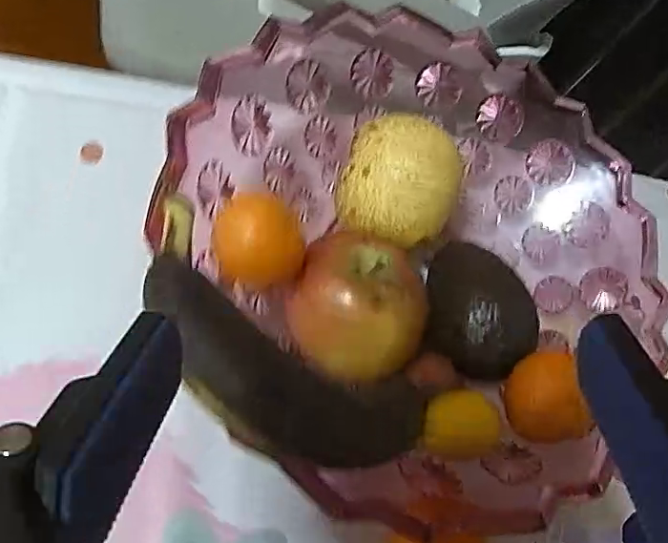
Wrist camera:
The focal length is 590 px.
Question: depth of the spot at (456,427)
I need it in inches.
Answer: Estimated at 9.7 in.

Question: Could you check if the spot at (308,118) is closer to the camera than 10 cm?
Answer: no

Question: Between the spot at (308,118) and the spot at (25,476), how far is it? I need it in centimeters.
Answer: ~26.4 cm

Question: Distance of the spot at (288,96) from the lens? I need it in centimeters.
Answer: 29.7 cm or so.

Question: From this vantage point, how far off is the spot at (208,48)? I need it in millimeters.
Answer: Roughly 590 mm from the viewpoint.

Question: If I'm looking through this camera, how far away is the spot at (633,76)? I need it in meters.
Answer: Somewhere near 0.745 m.

